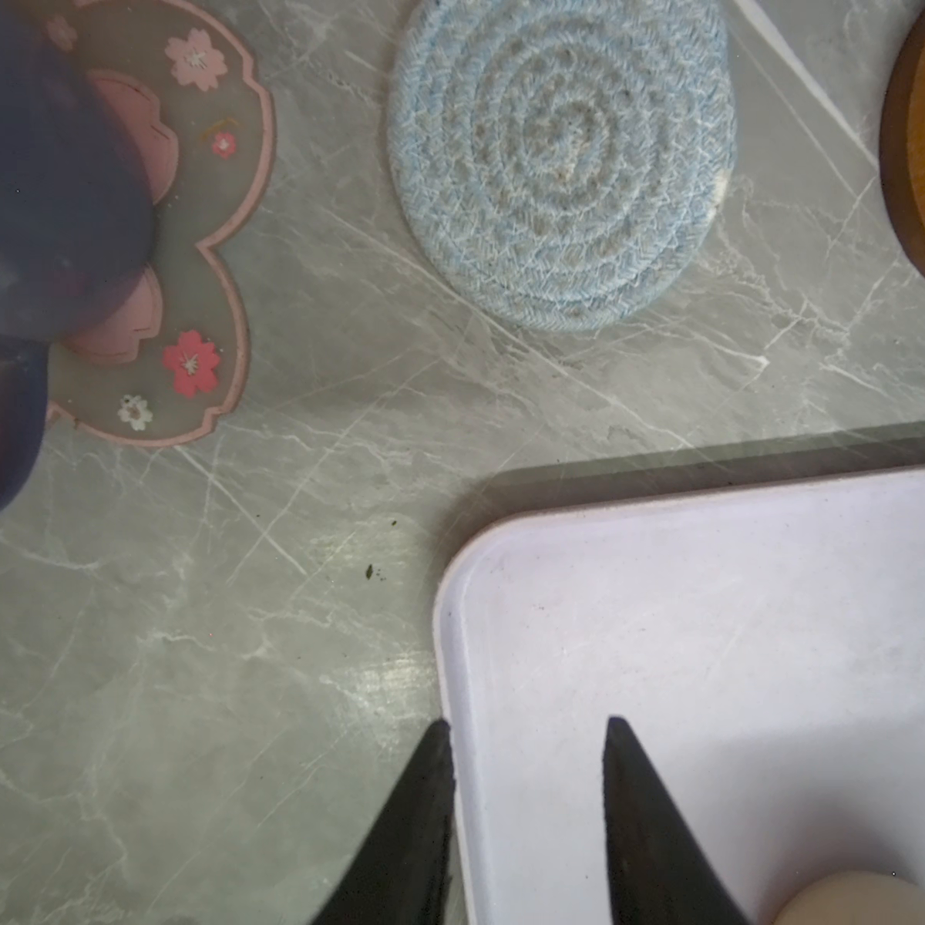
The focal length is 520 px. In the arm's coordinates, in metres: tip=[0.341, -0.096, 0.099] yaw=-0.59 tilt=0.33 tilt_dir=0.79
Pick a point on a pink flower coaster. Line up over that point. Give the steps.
Pink flower coaster: at (149, 377)
Where the gripper would land: (508, 576)
Gap right in the image ≈ -0.110 m
Gap up in the image ≈ 0.064 m
Image right, in the arm's axes = (cos(yaw), sin(yaw)) = (cos(-0.59), sin(-0.59)) = (0.831, -0.556)
Image up, in the arm's axes = (-sin(yaw), cos(yaw)) = (0.556, 0.831)
Move = gap right × image right + gap up × image up = -0.110 × (0.831, -0.556) + 0.064 × (0.556, 0.831) = (-0.056, 0.114) m
New position = tip + move = (0.341, -0.096) + (-0.056, 0.114) = (0.285, 0.018) m
Length of the move = √((-0.056)² + 0.114²) = 0.127 m
Lined up before moving (within 0.02 m)? 0.127 ≥ 0.02, so no
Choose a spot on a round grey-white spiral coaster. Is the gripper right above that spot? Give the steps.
Round grey-white spiral coaster: at (560, 107)
Where the gripper would land: (508, 576)
Gap right in the image ≈ 0.016 m
Gap up in the image ≈ 0.137 m
Image right, in the arm's axes = (cos(yaw), sin(yaw)) = (cos(-0.59), sin(-0.59)) = (0.831, -0.556)
Image up, in the arm's axes = (-sin(yaw), cos(yaw)) = (0.556, 0.831)
Move = gap right × image right + gap up × image up = 0.016 × (0.831, -0.556) + 0.137 × (0.556, 0.831) = (0.089, 0.105) m
New position = tip + move = (0.341, -0.096) + (0.089, 0.105) = (0.430, 0.009) m
Length of the move = √(0.089² + 0.105²) = 0.138 m
Lined up (within 0.02 m)? 0.138 ≥ 0.02, so no
